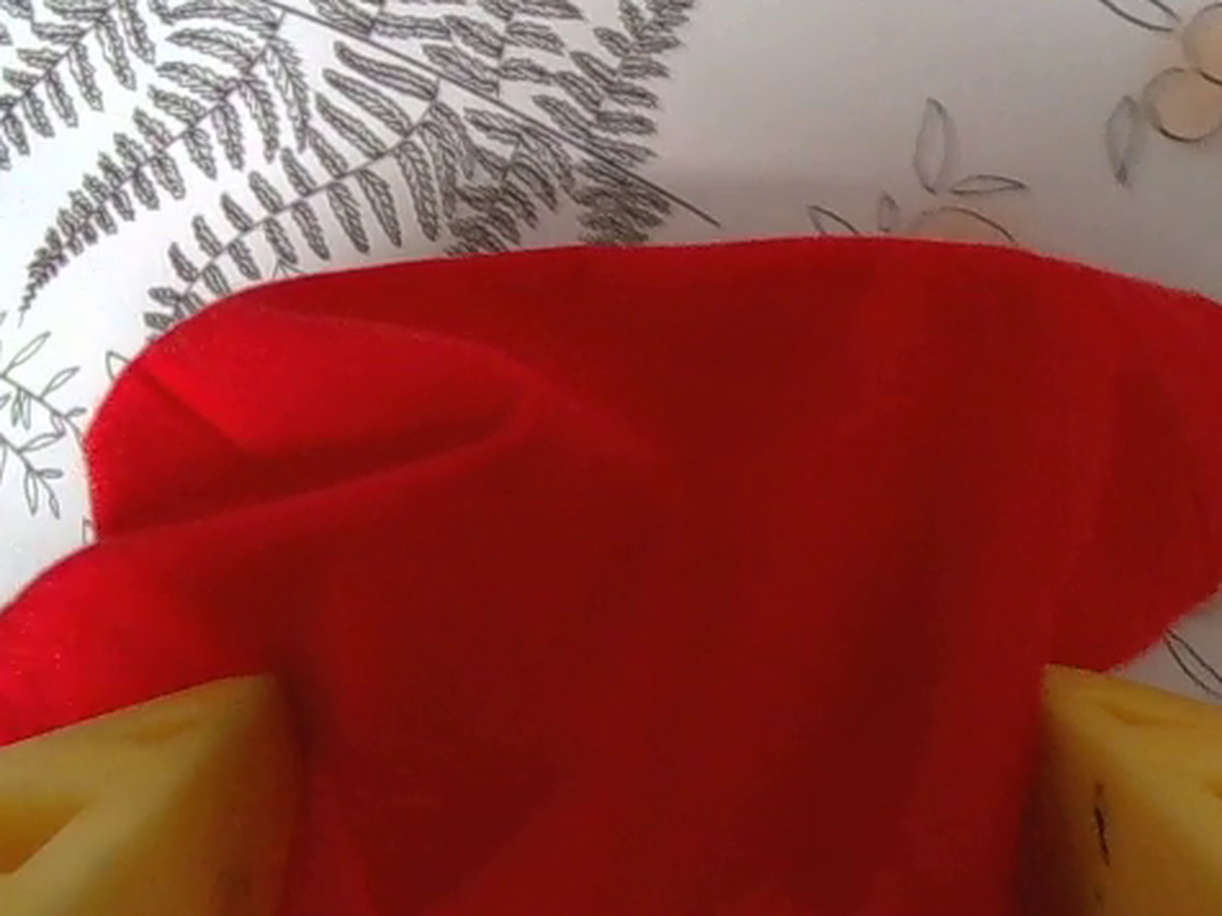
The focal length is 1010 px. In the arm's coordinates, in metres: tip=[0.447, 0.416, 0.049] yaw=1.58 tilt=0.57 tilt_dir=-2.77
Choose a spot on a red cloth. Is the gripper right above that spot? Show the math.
Red cloth: at (659, 577)
Spot straight below the gripper: (648, 716)
Offset right in the picture ≈ 0.002 m
Offset up in the picture ≈ 0.013 m
Picture right, in the arm's axes = (cos(yaw), sin(yaw)) = (cos(1.58), sin(1.58)) = (-0.009, 1.000)
Picture up, in the arm's axes = (-sin(yaw), cos(yaw)) = (-1.000, -0.009)
Move = offset right · picture right + offset up · picture up = 0.002 · (-0.009, 1.000) + 0.013 · (-1.000, -0.009) = (-0.013, 0.002) m
Goal = tip + move = (0.447, 0.416) + (-0.013, 0.002) = (0.434, 0.418) m
Length of the move = √((-0.013)² + 0.002²) = 0.013 m
Lined up (within 0.02 m)? 0.013 < 0.02, so yes
